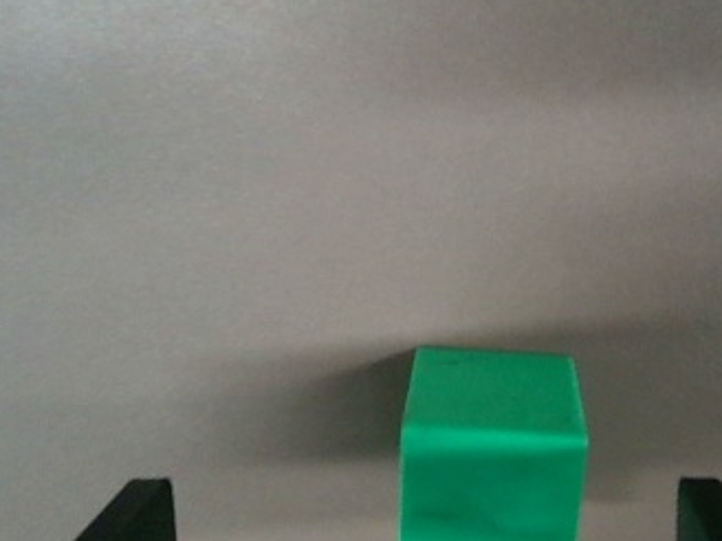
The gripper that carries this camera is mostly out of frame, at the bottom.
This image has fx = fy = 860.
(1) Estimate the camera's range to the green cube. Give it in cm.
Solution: 15.9
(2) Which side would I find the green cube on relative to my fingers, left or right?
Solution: right
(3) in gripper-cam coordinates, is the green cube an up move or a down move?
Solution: up
